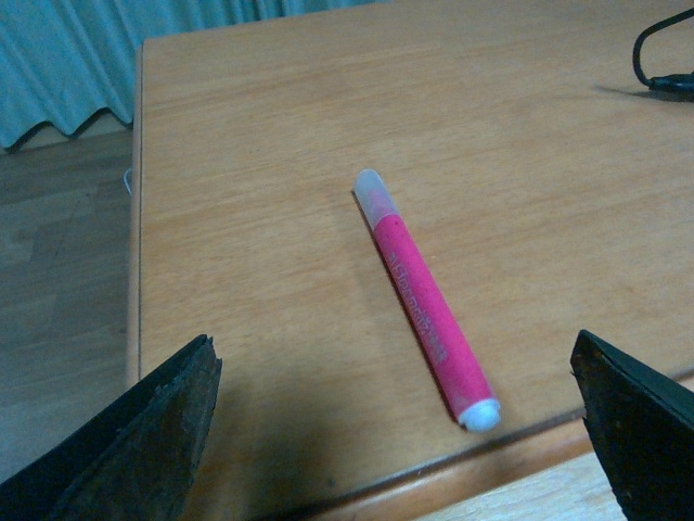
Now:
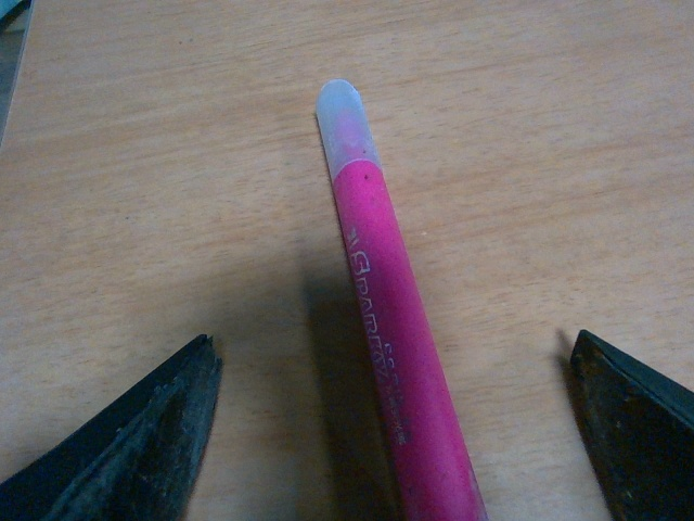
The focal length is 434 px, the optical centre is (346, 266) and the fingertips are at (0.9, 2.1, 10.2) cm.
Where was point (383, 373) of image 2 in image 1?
[424, 327]
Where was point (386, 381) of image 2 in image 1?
[427, 331]
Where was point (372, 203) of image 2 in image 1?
[402, 238]
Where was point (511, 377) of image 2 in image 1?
[498, 331]
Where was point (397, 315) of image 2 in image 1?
[429, 296]
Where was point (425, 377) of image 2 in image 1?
[449, 327]
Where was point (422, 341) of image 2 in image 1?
[445, 308]
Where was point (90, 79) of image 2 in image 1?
[194, 178]
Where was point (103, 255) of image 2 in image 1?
[228, 283]
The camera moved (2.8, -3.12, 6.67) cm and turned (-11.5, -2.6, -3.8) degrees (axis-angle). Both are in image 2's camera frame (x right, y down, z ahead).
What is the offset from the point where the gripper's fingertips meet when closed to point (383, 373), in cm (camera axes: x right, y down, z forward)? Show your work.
Same point in image 1: (424, 327)
Lens distortion: small
Corrected for the turn = (424, 327) rotated by (11.5, 2.6, 3.8) degrees = (442, 245)
Disparity in y = 245 - 373 = -128 px
Pixels from centre = 245 - 266 = -21 px
Depth = (focal length * move down - pixels from centre * move ahead) / disparity = (434 * (-3.12) - (-21) * 6.67) / (-128) = (-1354.08 - (-140.07)) / (-128) = -1214.01 / (-128) = 9.5 cm
Right of the camera = (x - centre x) * depth / focal length = (383 - 346) * 9.5 / 434 = 0.8 cm
Down from the camera = (y - centre y) * depth / focal length = (373 - 266) * 9.5 / 434 = 2.3 cm
Offset = (right, down, depth) - fingertips = (0.8, 2.3, 9.5) - (0.9, 2.1, 10.2) = (-0.1, 0.2, -0.7) cm
Between the fingers? yes
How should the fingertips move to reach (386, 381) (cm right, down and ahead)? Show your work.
Same point in image 1: (427, 331)
Lens distortion: small
Corrected for the turn = (427, 331) rotated by (11.5, 2.6, 3.8) degrees = (445, 249)
Disparity in y = 249 - 381 = -132 px
Pixels from centre = 249 - 266 = -17 px
Depth = (focal length * move down - pixels from centre * move ahead) / disparity = (434 * (-3.12) - (-17) * 6.67) / (-132) = (-1354.08 - (-113.39)) / (-132) = -1240.69 / (-132) = 9.4 cm
Right of the camera = (x - centre x) * depth / focal length = (386 - 346) * 9.4 / 434 = 0.9 cm
Down from the camera = (y - centre y) * depth / focal length = (381 - 266) * 9.4 / 434 = 2.5 cm
Offset = (right, down, depth) - fingertips = (0.9, 2.5, 9.4) - (0.9, 2.1, 10.2) = (0.0, 0.4, -0.8) cm
Between the fingers? yes
